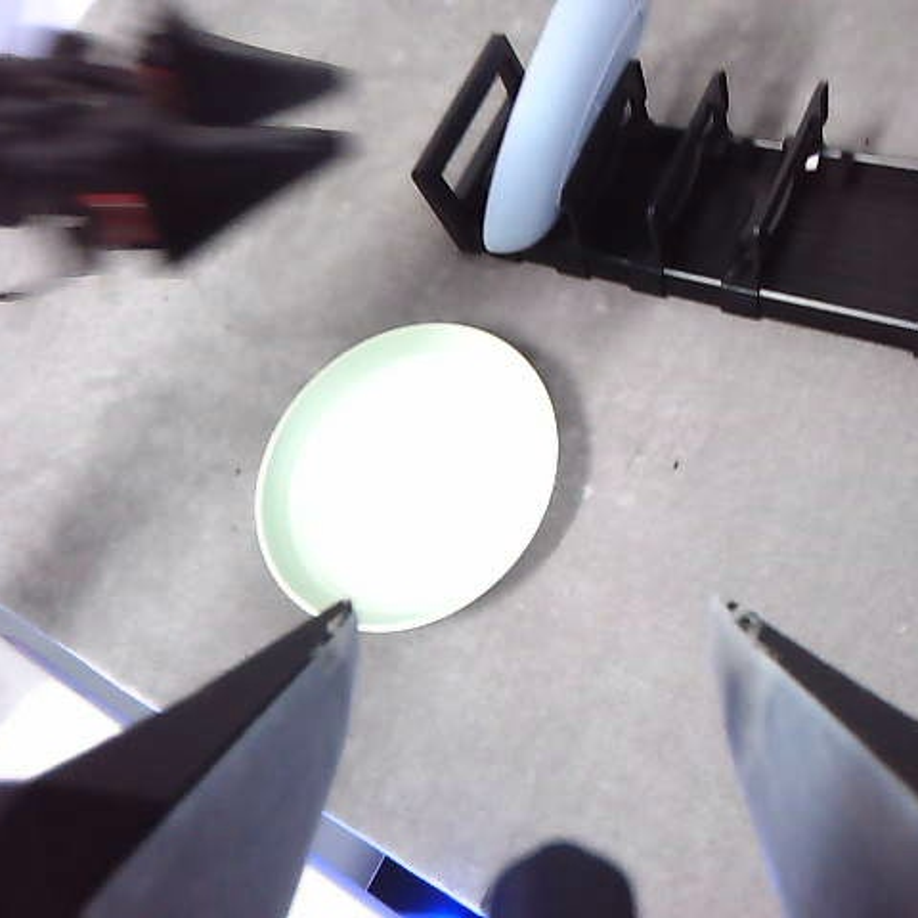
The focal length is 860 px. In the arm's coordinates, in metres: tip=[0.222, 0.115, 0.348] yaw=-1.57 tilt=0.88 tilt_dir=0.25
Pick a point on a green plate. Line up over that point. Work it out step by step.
Green plate: at (410, 467)
Spot straight below the gripper: (747, 829)
Gap right in the image ~ -0.189 m
Gap up in the image ~ 0.213 m
Image right, in the arm's axes = (cos(yaw), sin(yaw)) = (cos(-1.57), sin(-1.57)) = (0.001, -1.000)
Image up, in the arm's axes = (-sin(yaw), cos(yaw)) = (1.000, 0.001)
Move = gap right * image right + gap up * image up = -0.189 * (0.001, -1.000) + 0.213 * (1.000, 0.001) = (0.213, 0.189) m
Target = tip + move = (0.222, 0.115) + (0.213, 0.189) = (0.435, 0.304) m
Length of the move = sqrt(0.213**2 + 0.189**2) = 0.285 m
Lined up before the move (within 0.02 m)? 0.285 >= 0.02, so no
